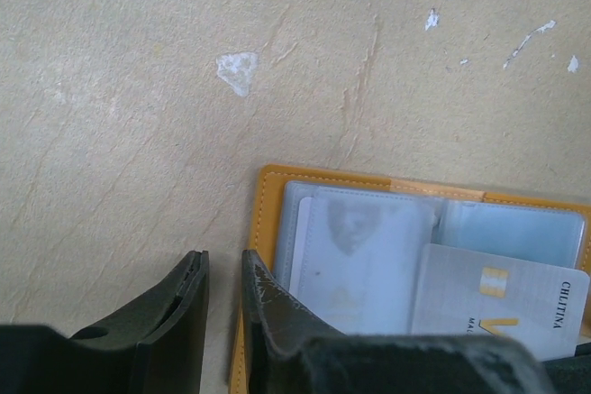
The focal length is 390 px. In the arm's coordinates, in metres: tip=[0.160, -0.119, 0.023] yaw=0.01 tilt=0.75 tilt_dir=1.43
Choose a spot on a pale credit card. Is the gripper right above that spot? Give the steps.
Pale credit card: pixel (486, 294)
Going straight down, the gripper lands at: (221, 250)
Error right in the picture ~ 0.099 m
Error up in the picture ~ -0.012 m
Picture right, in the arm's axes = (cos(yaw), sin(yaw)) = (cos(0.01), sin(0.01)) = (1.000, 0.010)
Picture up, in the arm's axes = (-sin(yaw), cos(yaw)) = (-0.010, 1.000)
Move = error right * picture right + error up * picture up = 0.099 * (1.000, 0.010) + (-0.012) * (-0.010, 1.000) = (0.099, -0.011) m
Target = tip + move = (0.160, -0.119) + (0.099, -0.011) = (0.259, -0.130) m
Distance to move = sqrt(0.099**2 + (-0.011)**2) = 0.100 m
Lined up (within 0.02 m)? 0.100 >= 0.02, so no
